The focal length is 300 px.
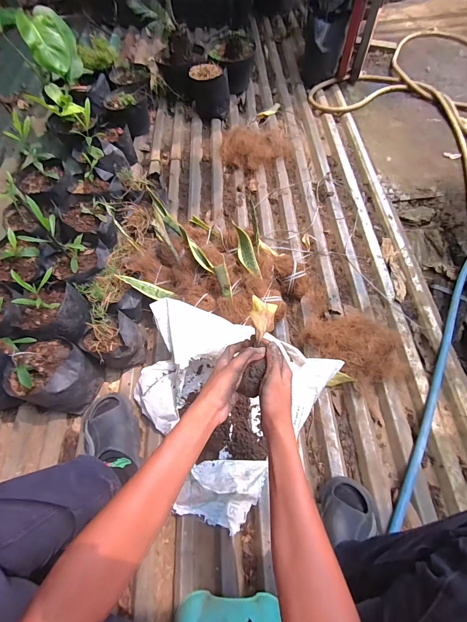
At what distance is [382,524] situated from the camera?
610 mm

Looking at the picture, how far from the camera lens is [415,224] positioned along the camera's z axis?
1.03 metres

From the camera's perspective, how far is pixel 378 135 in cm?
120.2

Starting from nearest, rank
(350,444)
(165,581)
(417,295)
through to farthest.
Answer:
(165,581)
(350,444)
(417,295)

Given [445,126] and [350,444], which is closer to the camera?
[350,444]

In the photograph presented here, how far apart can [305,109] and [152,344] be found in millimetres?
1195

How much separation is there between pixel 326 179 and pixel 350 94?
563 millimetres

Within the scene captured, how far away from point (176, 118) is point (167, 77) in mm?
193

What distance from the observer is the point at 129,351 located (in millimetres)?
717

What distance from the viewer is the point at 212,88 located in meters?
1.22

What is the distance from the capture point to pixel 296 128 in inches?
48.84

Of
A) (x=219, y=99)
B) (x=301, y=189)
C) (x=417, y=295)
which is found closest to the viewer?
(x=417, y=295)

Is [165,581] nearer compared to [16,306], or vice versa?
[165,581]

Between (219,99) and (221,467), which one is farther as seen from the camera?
(219,99)

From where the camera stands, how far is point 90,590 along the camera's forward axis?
0.961 ft

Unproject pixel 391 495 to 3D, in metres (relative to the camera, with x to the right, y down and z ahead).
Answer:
(0.337, 0.394, 0.641)

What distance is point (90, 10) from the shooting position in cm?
155.7

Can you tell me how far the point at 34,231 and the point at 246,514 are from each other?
88.8cm

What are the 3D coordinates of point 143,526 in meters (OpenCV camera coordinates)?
(-0.100, 0.240, 0.333)

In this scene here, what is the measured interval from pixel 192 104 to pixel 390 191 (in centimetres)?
89.5

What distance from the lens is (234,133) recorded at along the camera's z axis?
1176 millimetres

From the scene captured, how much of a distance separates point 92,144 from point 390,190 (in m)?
1.03

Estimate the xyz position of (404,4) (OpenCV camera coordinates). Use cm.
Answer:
(104.9, -188.1, 184.1)
